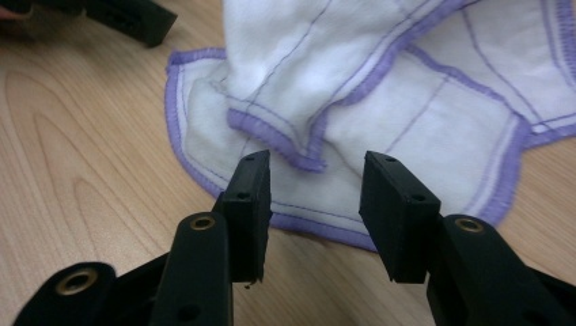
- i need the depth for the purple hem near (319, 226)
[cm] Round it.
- about 13 centimeters
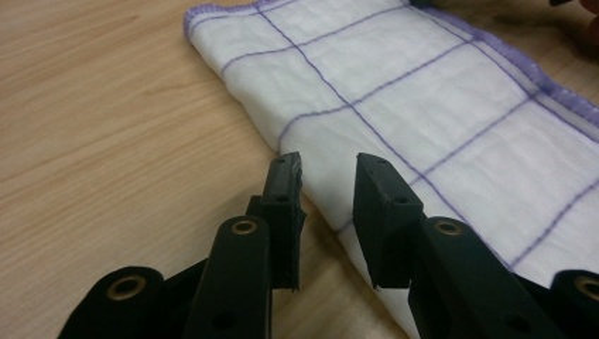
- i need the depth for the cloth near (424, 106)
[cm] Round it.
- about 15 centimeters
